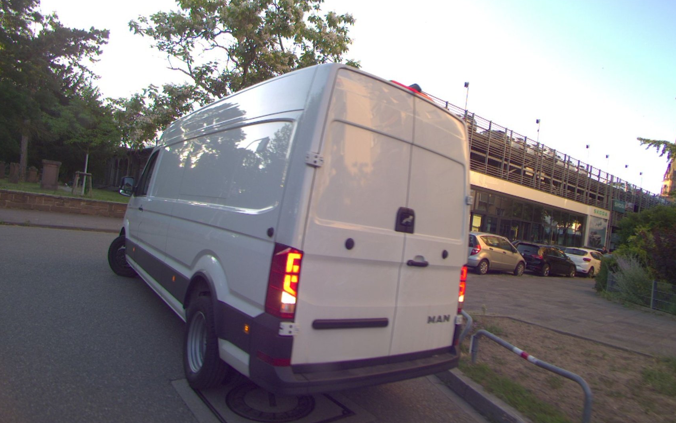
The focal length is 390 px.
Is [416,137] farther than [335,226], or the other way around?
[416,137]

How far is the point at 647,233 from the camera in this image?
1141cm

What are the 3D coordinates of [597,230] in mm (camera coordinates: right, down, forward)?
(28418, 2030, 41613)

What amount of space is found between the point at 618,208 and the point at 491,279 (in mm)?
42190

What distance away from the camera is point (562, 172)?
37.2m

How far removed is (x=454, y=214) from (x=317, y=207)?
1.39m

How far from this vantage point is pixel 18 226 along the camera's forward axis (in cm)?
1115

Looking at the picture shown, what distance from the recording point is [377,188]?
2.77 metres

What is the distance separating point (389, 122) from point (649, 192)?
208 feet

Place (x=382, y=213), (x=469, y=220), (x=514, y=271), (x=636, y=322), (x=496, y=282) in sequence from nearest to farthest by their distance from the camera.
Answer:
(x=382, y=213) → (x=469, y=220) → (x=636, y=322) → (x=496, y=282) → (x=514, y=271)

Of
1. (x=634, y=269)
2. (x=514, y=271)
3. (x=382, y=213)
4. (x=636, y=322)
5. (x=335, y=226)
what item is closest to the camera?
(x=335, y=226)

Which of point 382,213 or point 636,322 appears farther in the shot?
point 636,322

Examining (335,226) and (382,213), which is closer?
(335,226)

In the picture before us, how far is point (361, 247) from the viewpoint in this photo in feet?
8.76

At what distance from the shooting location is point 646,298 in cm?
970

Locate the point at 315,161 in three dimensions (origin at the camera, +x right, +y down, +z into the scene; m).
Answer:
(-0.14, -0.31, 2.48)

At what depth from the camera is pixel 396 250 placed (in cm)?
286

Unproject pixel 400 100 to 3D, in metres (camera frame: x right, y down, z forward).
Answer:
(0.47, -0.79, 2.90)

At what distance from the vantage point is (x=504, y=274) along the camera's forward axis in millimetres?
14939

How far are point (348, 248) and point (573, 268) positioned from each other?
2024 centimetres

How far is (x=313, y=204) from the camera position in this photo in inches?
98.8

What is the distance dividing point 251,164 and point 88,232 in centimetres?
1097

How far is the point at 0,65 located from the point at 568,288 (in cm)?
3449
